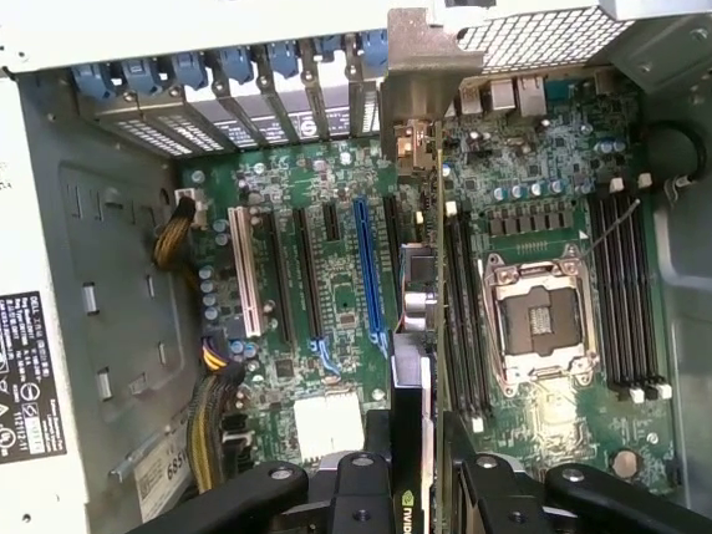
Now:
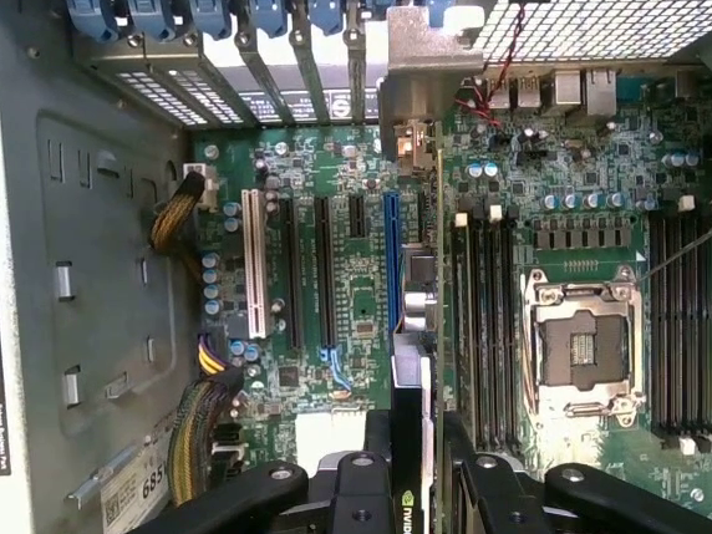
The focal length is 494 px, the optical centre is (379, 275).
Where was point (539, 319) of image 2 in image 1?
[499, 297]
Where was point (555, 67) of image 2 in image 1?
[490, 78]
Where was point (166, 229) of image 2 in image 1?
[166, 249]
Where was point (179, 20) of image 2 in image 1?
[164, 76]
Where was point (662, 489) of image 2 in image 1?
[622, 437]
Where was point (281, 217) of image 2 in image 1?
[265, 228]
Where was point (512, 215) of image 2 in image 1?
[466, 209]
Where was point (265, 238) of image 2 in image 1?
[253, 248]
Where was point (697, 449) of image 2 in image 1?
[646, 397]
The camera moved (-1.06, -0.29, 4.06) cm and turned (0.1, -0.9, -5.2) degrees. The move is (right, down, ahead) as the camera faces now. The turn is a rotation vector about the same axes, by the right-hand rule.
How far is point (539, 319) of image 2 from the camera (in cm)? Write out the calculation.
Match in image 1: (499, 297)
Lens distortion: small
Without the rotation = (499, 297) rotated by (-0.1, 0.9, 5.2) degrees = (505, 309)
Disparity in x = 505 - 539 = -34 px
Pixels from centre = 505 - 379 = 126 px
Depth = (focal length * move right - pixels from centre * move ahead) / disparity = (494 * (-1.06) - 126 * 4.06) / (-34) = (-523.64 - 511.56) / (-34) = -1035.2 / (-34) = 30.4 cm
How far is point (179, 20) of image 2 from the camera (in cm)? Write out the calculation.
Match in image 1: (164, 76)
Lens distortion: small
Without the rotation = (164, 76) rotated by (-0.1, 0.9, 5.2) degrees = (192, 60)
Disparity in y = 60 - 20 = 40 px
Pixels from centre = 60 - 275 = -215 px
Depth = (focal length * move down - pixels from centre * move ahead) / disparity = (494 * (-0.29) - (-215) * 4.06) / 40 = (-143.26 - (-872.9)) / 40 = 729.64 / 40 = 18.2 cm
